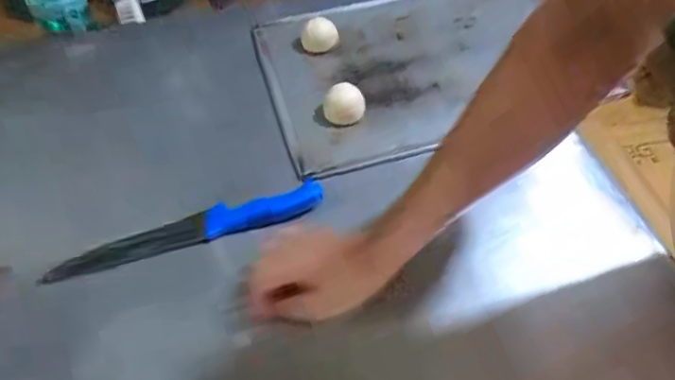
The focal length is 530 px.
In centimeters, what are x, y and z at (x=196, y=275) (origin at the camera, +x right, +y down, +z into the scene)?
(-15.1, 9.2, 56.3)

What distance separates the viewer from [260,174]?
1.034 meters

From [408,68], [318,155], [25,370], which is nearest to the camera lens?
[25,370]

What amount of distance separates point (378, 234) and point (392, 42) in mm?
403

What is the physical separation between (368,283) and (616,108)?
312 mm

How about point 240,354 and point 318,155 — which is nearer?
point 240,354

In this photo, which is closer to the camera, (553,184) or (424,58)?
(553,184)

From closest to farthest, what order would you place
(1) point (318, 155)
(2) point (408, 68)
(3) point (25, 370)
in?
(3) point (25, 370)
(1) point (318, 155)
(2) point (408, 68)

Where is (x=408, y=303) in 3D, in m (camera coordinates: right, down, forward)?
(0.075, 0.120, 0.554)

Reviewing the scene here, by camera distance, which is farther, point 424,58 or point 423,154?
point 424,58

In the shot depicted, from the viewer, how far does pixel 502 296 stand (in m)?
0.567

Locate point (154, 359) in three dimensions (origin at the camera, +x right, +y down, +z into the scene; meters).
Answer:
(-0.189, 0.175, 0.543)

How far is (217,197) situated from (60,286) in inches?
19.16

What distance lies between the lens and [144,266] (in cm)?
56.2

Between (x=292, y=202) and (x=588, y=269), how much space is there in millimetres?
326

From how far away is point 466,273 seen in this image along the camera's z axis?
56.5cm

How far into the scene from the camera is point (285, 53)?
826 millimetres

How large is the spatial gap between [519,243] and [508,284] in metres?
0.046

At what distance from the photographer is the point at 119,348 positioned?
1.764ft

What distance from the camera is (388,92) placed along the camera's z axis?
28.78 inches

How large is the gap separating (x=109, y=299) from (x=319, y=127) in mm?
318

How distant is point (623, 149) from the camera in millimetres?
548

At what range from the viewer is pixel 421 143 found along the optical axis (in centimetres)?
65.8
